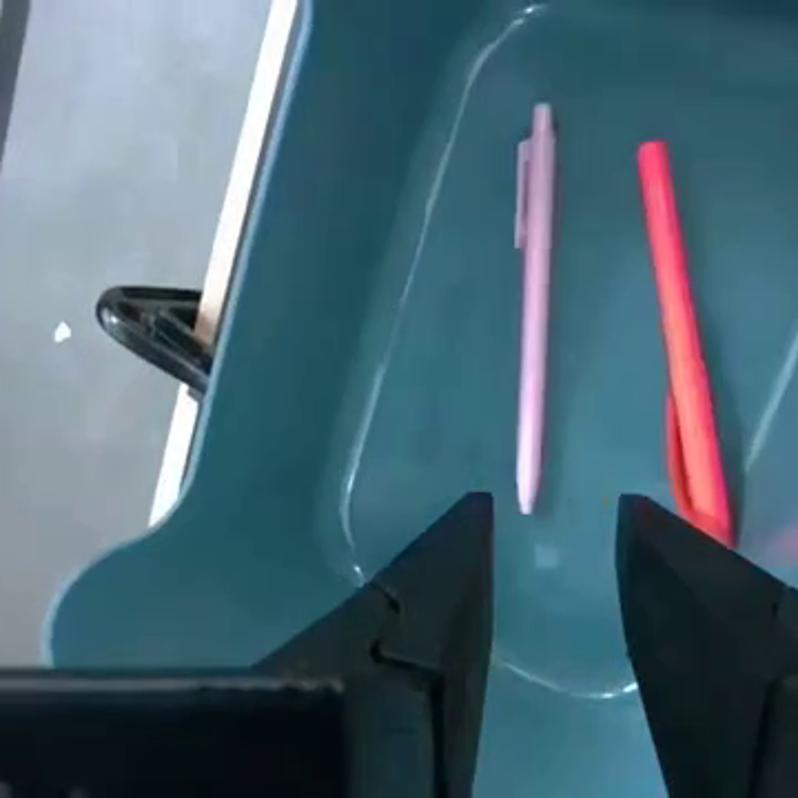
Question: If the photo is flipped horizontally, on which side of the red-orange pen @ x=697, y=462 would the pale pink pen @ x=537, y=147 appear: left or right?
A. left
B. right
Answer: B

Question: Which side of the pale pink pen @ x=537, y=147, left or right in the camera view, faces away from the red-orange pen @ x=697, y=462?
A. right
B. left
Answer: B

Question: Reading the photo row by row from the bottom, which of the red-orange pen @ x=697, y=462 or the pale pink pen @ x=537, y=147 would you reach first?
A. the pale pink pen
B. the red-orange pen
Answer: B

